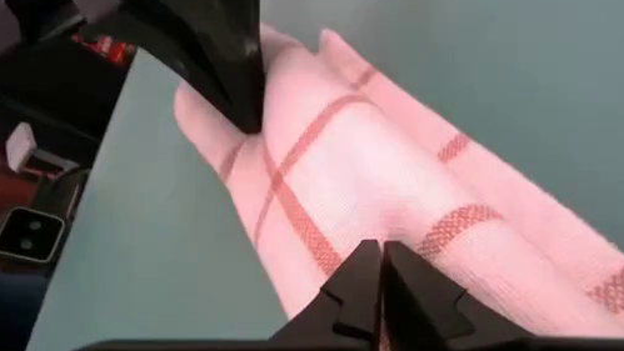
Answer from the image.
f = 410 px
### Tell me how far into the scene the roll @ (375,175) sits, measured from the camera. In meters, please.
Approx. 0.124 meters

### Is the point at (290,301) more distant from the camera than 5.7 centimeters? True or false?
True

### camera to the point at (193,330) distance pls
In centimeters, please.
Approx. 21.0 centimeters

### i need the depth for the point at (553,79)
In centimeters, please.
Approx. 13.9 centimeters

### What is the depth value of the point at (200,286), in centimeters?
Approx. 22.1 centimeters

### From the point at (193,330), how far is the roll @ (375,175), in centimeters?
Approx. 14.1 centimeters

